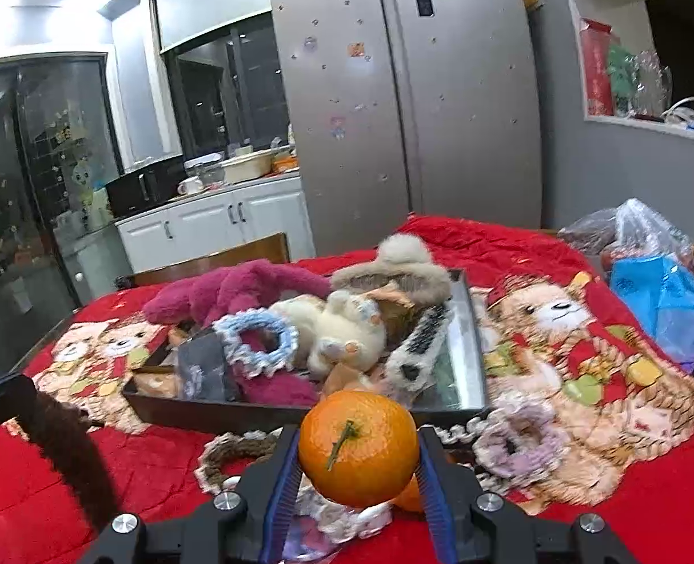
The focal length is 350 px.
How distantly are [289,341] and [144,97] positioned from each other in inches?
97.24

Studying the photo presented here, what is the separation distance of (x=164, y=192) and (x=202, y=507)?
212.8cm

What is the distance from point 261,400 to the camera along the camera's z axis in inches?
9.18

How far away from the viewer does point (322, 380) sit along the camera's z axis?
0.871ft

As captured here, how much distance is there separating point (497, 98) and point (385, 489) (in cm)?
128.7

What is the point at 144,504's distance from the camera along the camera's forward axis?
192 millimetres

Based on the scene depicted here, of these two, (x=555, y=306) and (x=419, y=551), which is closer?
(x=419, y=551)

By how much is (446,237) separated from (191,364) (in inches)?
15.60

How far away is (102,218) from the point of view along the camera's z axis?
6.455 feet

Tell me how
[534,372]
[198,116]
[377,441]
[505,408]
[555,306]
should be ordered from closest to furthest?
[377,441] < [505,408] < [534,372] < [555,306] < [198,116]

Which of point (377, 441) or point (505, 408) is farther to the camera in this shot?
point (505, 408)

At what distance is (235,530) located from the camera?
0.063 meters

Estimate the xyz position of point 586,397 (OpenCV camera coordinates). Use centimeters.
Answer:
(19.1, 8.4, 22.1)

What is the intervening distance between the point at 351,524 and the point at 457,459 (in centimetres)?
7.5

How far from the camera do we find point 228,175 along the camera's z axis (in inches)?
71.08

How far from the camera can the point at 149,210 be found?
180.9cm

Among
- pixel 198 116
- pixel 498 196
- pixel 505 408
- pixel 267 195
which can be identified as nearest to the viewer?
pixel 505 408

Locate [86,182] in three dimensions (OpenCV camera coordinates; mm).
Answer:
(-1607, -698, 1694)

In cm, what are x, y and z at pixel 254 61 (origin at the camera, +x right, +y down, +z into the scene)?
(-57.1, -140.5, 183.8)

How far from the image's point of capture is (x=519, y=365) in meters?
0.268

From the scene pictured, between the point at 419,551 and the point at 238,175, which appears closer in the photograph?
the point at 419,551

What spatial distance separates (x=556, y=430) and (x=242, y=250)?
0.664 m

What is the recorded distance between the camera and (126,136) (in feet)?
6.408
